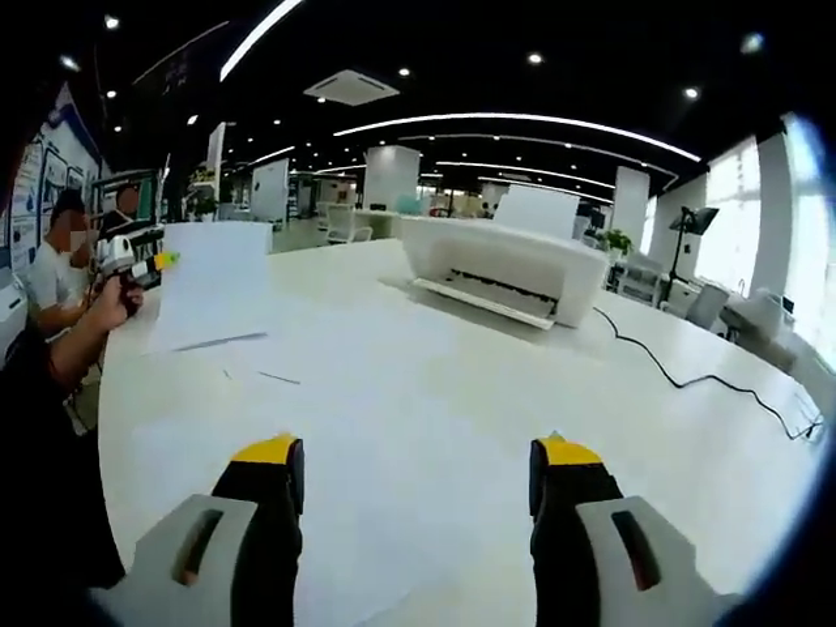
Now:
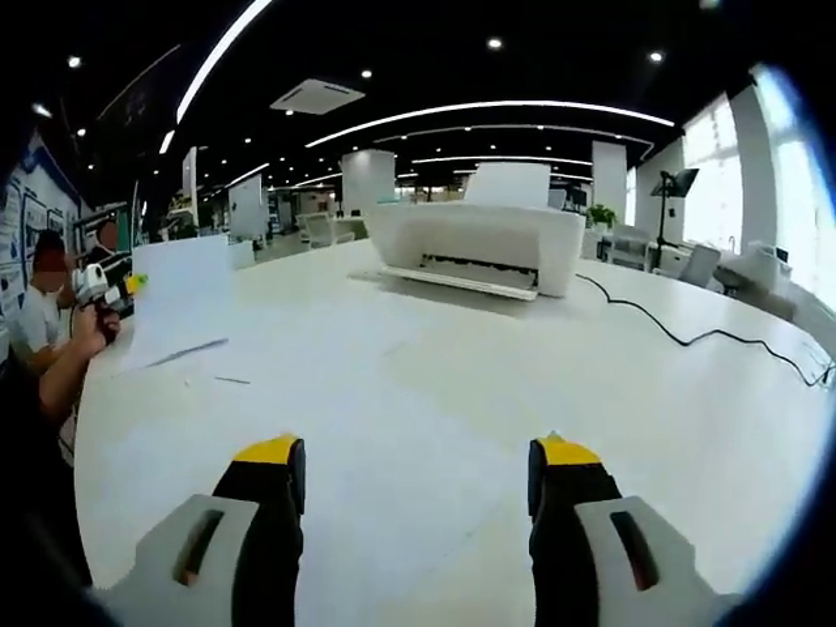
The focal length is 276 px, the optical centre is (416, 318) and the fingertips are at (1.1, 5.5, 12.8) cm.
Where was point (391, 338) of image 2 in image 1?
[417, 350]
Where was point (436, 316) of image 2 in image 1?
[461, 333]
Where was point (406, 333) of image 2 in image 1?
[432, 347]
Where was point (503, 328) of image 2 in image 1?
[520, 352]
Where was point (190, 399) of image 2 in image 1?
[228, 391]
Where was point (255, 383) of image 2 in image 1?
[301, 382]
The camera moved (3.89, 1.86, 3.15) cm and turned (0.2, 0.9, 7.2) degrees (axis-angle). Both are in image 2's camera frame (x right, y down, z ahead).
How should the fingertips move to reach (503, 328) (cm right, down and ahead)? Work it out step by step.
Same point in image 1: (520, 352)
Lens distortion: too large to triangulate
Depth by eye ≈ 32.3 cm
Right of the camera ≈ 10.5 cm
Down from the camera ≈ 1.3 cm
From the fingertips = (right, down, depth) − fingertips = (10.5, 1.3, 32.3) − (1.1, 5.5, 12.8) = (9.4, -4.2, 19.5) cm
Would closing now pinch that exact spot? no
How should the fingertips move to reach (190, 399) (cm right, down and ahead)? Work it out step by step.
Same point in image 1: (228, 391)
Lens distortion: too large to triangulate
Depth by eye ≈ 18.7 cm
Right of the camera ≈ -21.5 cm
Down from the camera ≈ 7.7 cm
From the fingertips = (right, down, depth) − fingertips = (-21.5, 7.7, 18.7) − (1.1, 5.5, 12.8) = (-22.6, 2.2, 5.9) cm
Would closing now pinch that exact spot? no
